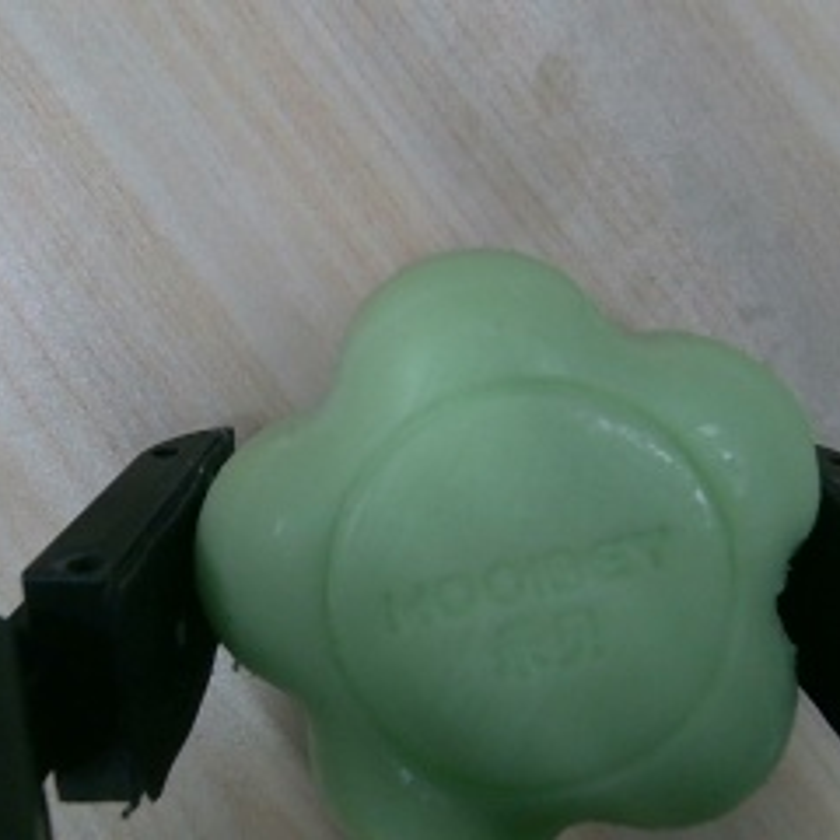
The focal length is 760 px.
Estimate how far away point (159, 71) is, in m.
0.101
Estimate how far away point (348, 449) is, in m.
0.069
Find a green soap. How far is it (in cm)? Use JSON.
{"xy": [502, 537], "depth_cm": 6.6}
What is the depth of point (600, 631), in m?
0.067
